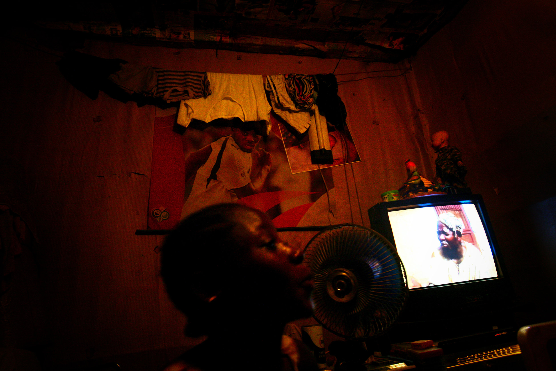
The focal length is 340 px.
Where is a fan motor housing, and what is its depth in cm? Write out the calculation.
Pixel: (341, 284)
Edge pixels: (336, 268), (346, 302)
Size in the image = √((346 - 336)² + (302 - 268)²) = 35 px
Real size ≈ 9.3 cm
Distance = focal length × real size / size in the image = 340 × 9.3 / 35 = 90.3 cm
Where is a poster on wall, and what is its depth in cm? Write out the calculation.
Pixel: (233, 176)
Edge pixels: (153, 161), (333, 194)
Size in the image = √((333 - 153)² + (194 - 161)²) = 183 px
Real size ≈ 84.6 cm
Distance = focal length × real size / size in the image = 340 × 84.6 / 183 = 157.2 cm
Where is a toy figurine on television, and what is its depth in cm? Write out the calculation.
Pixel: (448, 166)
Edge pixels: (438, 131), (457, 193)
Size in the image = √((457 - 438)² + (193 - 131)²) = 65 px
Real size ≈ 27.5 cm
Distance = focal length × real size / size in the image = 340 × 27.5 / 65 = 143.8 cm
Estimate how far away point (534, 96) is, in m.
1.34
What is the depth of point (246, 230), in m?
0.68
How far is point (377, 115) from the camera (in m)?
1.84
